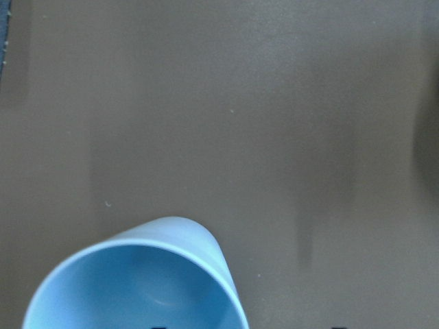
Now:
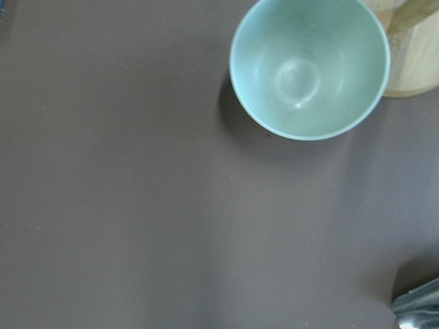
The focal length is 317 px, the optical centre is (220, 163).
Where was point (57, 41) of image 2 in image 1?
[115, 90]
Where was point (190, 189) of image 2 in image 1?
[378, 315]
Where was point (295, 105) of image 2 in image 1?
out of view
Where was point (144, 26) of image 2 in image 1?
[265, 44]
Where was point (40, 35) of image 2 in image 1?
[85, 84]
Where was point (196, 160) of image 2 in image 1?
[383, 264]
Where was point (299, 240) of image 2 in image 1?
out of view
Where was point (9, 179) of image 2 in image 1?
out of view
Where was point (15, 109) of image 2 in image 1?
[58, 216]
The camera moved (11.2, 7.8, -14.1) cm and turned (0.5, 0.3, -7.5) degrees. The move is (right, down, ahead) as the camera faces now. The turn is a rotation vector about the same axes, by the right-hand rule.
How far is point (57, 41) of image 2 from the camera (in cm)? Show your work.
Same point in image 1: (115, 90)
Lens distortion: small
Without the rotation = (115, 90) rotated by (-0.5, -0.3, 7.5) degrees = (124, 80)
Shift in x = 124 - 57 = 67 px
Pixels from centre = 124 - 220 = -96 px
Depth = (focal length * move right - pixels from centre * move ahead) / shift = (317 * 11.2 - (-96) * (-14.1)) / 67 = (3550.4 - 1353.6) / 67 = 2196.8 / 67 = 32.8 cm
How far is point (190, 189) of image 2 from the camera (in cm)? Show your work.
Same point in image 1: (378, 315)
Lens distortion: small
Without the rotation = (378, 315) rotated by (-0.5, -0.3, 7.5) degrees = (355, 337)
Shift in x = 355 - 190 = 165 px
Pixels from centre = 355 - 220 = 135 px
Depth = (focal length * move right - pixels from centre * move ahead) / shift = (317 * 11.2 - 135 * (-14.1)) / 165 = (3550.4 - (-1903.5)) / 165 = 5453.9 / 165 = 33.1 cm
